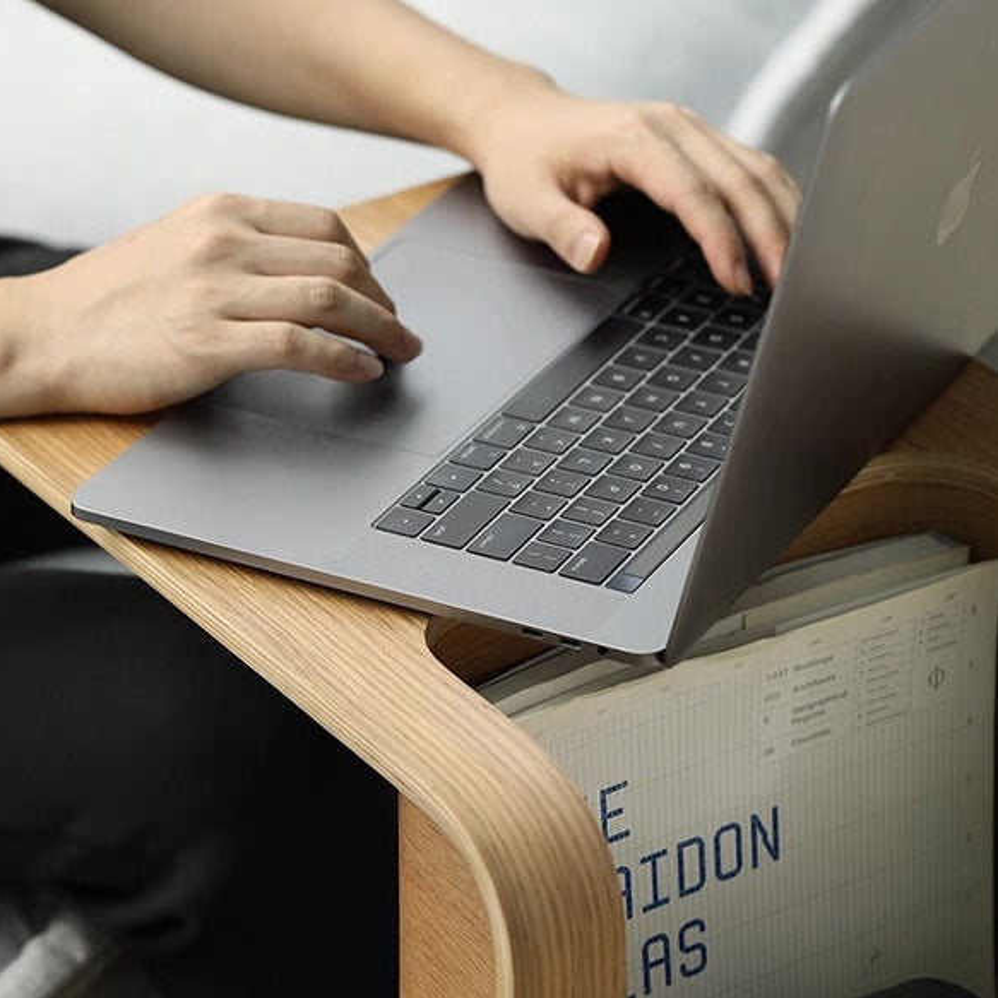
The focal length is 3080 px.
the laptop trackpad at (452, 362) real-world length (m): 0.2
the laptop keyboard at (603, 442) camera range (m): 1.3
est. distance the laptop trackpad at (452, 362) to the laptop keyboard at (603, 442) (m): 0.1
